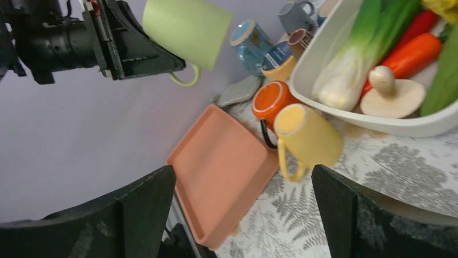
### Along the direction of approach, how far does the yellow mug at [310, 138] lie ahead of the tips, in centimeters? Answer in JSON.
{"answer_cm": 15.1}

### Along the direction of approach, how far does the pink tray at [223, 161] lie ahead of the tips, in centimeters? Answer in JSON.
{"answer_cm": 25.1}

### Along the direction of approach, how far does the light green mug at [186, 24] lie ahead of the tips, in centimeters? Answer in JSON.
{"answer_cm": 22.1}

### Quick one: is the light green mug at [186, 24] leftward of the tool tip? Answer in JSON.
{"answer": true}

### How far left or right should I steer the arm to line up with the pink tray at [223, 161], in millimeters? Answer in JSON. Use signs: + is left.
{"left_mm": 50}

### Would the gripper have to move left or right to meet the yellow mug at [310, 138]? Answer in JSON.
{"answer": "right"}

